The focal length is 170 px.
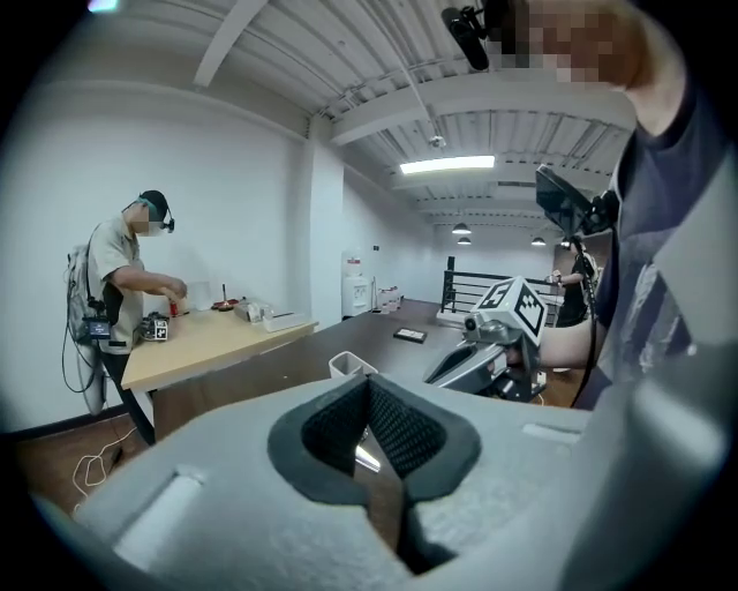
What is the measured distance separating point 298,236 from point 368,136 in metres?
1.87

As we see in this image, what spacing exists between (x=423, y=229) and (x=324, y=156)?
431.6 centimetres

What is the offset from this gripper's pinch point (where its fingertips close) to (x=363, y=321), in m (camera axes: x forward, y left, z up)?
(0.955, 0.038, -0.139)

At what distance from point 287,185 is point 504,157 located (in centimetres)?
341.0

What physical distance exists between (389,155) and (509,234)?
13.577ft

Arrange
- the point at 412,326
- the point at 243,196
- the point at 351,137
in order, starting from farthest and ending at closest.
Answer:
the point at 351,137, the point at 243,196, the point at 412,326

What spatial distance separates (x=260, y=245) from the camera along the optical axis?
1.58m

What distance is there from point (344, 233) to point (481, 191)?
3.62 metres

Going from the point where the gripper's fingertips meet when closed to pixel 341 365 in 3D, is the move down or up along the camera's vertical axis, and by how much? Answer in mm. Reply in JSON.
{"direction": "down", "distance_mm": 185}

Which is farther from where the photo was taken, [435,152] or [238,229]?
[435,152]

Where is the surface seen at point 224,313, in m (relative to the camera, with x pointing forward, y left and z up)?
(1.062, 1.058, -0.169)

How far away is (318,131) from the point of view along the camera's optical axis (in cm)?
161.2

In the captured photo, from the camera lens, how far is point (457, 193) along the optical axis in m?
3.93

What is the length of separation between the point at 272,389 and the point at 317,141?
2394 mm

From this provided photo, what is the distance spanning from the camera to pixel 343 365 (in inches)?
20.86

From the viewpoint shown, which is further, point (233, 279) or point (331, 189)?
point (331, 189)

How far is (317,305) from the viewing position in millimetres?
2037

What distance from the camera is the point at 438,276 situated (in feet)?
18.15

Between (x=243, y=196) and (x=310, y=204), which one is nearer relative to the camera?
(x=243, y=196)

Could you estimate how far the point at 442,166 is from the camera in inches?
74.47

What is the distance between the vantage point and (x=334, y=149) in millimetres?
1867

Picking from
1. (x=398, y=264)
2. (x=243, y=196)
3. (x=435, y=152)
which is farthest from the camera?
(x=398, y=264)

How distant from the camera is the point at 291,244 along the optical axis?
1.89 meters

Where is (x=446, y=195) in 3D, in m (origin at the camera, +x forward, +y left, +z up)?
(4.227, -2.145, 2.607)

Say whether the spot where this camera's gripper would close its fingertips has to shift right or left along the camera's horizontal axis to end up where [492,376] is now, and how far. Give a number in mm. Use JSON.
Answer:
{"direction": "right", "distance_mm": 130}

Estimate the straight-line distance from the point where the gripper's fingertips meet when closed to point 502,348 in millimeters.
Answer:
151

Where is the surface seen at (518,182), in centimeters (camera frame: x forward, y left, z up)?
(250.5, -297.6, 214.1)
